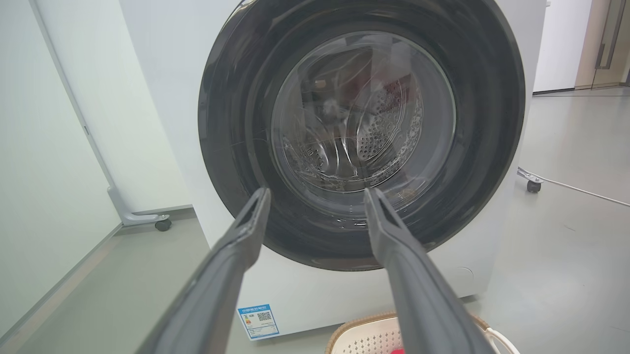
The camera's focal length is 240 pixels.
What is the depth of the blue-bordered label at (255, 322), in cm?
58.8
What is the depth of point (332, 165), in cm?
44.8
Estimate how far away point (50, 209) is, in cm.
66.6
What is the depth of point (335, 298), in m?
0.554
